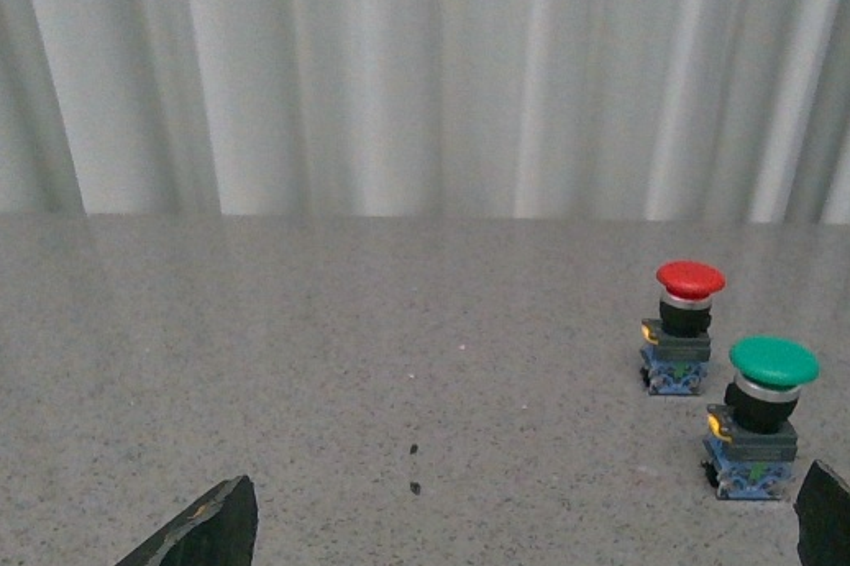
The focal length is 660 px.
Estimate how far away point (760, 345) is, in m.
0.305
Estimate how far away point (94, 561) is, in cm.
28.6
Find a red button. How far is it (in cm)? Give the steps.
Pixel: (688, 279)
Opposite edges: (658, 280), (724, 280)
Span in pixels = 724 - 658 = 66 px
Real span ≈ 3.6 cm
Depth = focal length * real span / span in pixels = 660 * 3.6 / 66 = 36.0 cm
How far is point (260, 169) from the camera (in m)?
0.694
